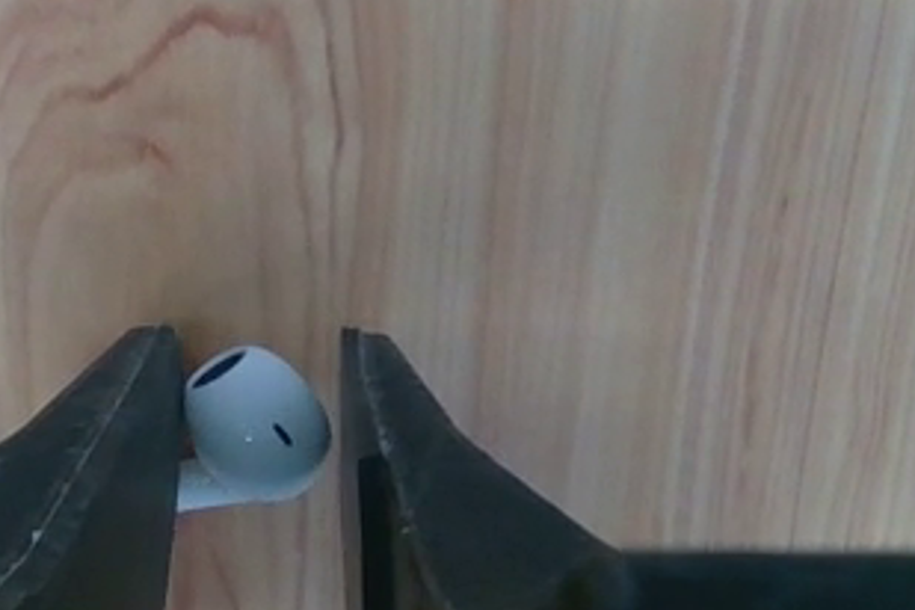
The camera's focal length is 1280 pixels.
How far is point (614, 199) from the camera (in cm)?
15.5
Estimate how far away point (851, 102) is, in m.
0.156
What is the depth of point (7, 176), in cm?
14.3
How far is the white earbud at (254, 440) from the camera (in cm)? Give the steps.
Actual size: about 1.9 cm
Endpoints: (254, 347), (254, 501)
Size in pixels = 501 - 347 = 154 px
Depth = focal length * actual size / size in pixels = 1280 * 1.9 / 154 = 15.8 cm
